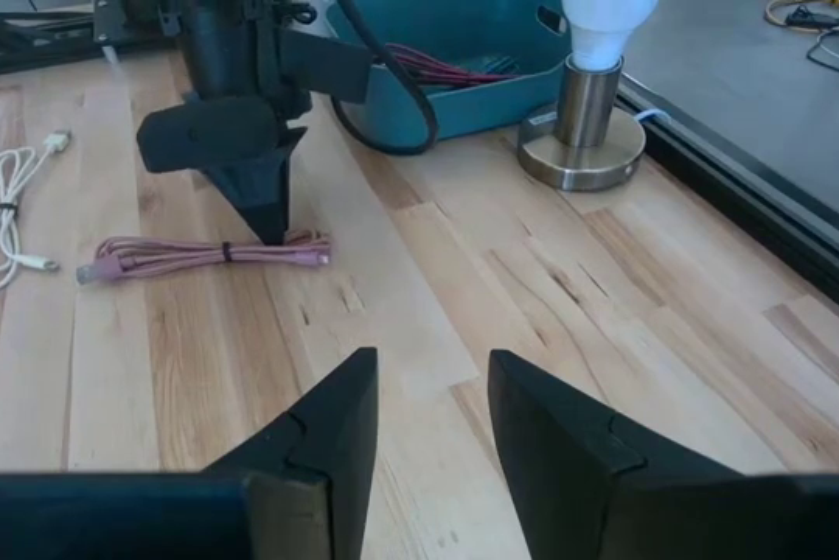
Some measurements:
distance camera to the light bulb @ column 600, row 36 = 0.324 m
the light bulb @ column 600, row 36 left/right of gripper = Right
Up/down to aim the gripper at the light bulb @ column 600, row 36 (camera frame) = Up
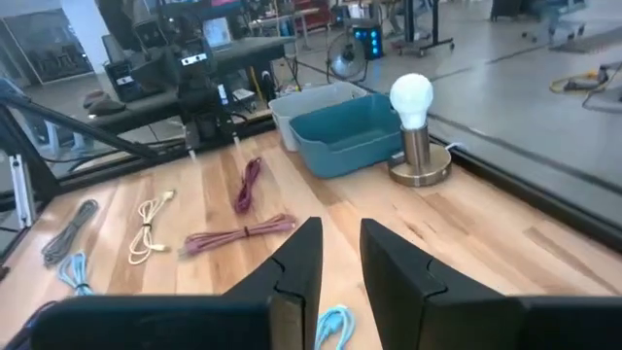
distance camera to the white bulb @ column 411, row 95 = 0.429 m
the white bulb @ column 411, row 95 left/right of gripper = Right
